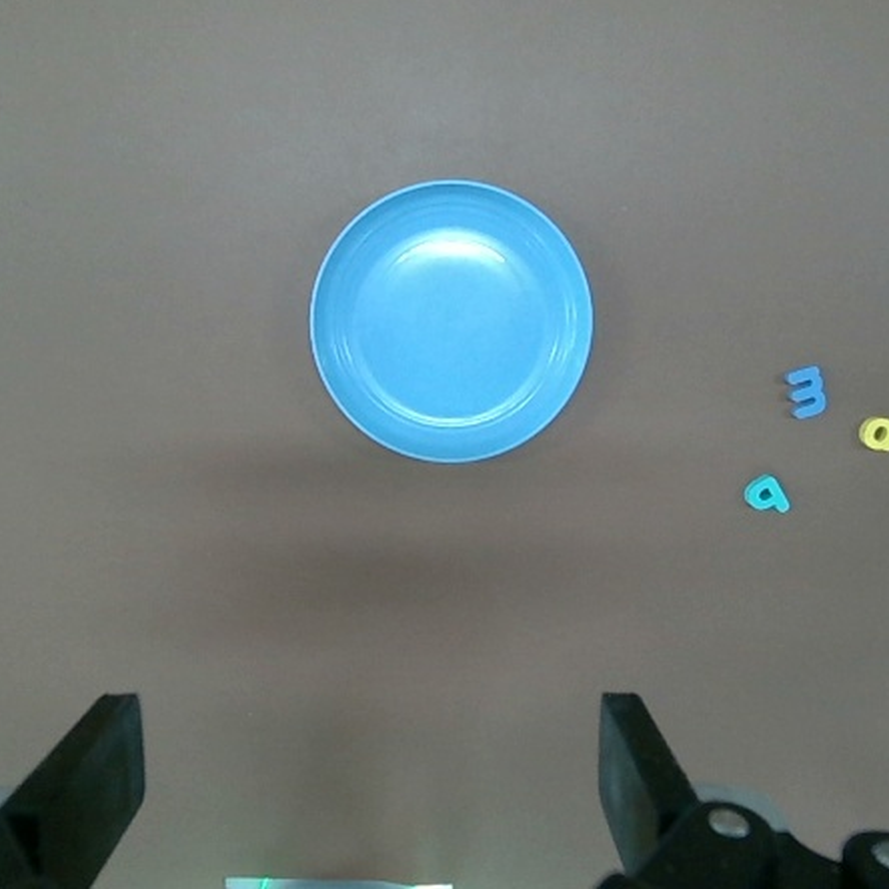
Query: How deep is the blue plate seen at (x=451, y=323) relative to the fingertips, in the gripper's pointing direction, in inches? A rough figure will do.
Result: 16 inches.
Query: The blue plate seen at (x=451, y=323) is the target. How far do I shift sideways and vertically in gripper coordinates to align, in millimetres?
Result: 30 millimetres right, 95 millimetres up.
